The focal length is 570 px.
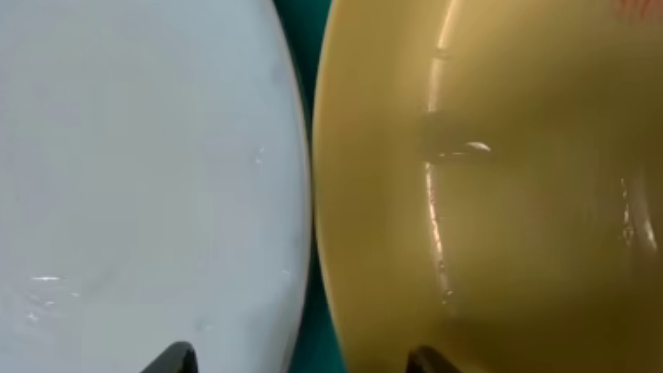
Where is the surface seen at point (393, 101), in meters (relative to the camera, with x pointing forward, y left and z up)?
(0.096, -0.010, 0.014)

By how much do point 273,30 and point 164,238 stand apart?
57mm

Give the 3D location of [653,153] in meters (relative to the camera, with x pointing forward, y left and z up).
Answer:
(0.088, -0.049, 0.005)

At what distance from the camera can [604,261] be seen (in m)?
0.09

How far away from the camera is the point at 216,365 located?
130 mm

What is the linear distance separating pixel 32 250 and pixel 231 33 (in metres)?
0.09

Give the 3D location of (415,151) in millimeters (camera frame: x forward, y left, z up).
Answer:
(99, -14, 6)

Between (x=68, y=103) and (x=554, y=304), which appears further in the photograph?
(x=68, y=103)

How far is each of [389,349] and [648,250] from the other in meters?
0.04

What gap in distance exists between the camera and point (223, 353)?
0.422ft

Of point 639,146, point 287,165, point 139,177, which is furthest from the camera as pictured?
point 139,177

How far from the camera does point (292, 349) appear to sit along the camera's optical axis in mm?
117

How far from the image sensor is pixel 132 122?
136 mm

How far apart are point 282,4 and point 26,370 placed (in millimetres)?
126

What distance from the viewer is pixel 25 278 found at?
0.514 ft

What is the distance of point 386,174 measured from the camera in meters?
0.10

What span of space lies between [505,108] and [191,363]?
6.6 centimetres

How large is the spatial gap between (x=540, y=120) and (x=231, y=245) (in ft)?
0.23

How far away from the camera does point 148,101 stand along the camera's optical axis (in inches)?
5.26

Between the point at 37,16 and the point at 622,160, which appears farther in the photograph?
the point at 37,16

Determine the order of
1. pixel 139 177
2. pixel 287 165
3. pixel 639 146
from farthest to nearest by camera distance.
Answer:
1. pixel 139 177
2. pixel 287 165
3. pixel 639 146

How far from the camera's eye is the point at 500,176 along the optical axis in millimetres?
96
